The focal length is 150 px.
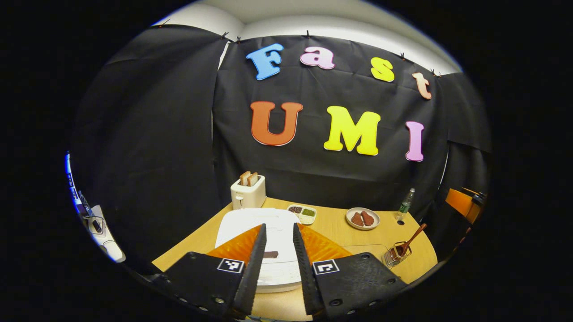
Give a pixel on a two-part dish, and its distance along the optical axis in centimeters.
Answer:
(301, 213), 67.0 centimeters

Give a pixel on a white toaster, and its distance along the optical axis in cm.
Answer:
[247,191], 57.9 cm

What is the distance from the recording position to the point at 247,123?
0.820 metres

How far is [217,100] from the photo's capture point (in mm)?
775

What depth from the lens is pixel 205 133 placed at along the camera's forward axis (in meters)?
0.768

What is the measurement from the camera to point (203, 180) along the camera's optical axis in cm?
80.9

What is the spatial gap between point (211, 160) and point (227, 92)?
0.518m

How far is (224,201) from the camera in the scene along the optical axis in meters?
0.957

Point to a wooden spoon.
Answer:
(414,236)

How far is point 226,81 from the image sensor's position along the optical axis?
0.742 metres

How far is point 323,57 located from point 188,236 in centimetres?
128.4

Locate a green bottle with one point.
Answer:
(405, 203)

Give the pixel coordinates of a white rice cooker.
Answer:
(250, 226)

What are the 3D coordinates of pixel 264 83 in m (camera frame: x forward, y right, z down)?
(0.752, -0.127, -0.563)

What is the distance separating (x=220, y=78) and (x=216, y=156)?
0.614m

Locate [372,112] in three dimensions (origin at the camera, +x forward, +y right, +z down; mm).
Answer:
(683, 522, -347)

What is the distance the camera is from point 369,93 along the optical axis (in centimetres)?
65.7

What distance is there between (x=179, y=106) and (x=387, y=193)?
4.490 ft

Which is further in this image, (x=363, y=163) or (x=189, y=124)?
(x=363, y=163)

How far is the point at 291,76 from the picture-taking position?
72.3 cm

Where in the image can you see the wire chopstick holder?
(394, 256)

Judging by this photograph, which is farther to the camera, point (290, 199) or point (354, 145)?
point (290, 199)
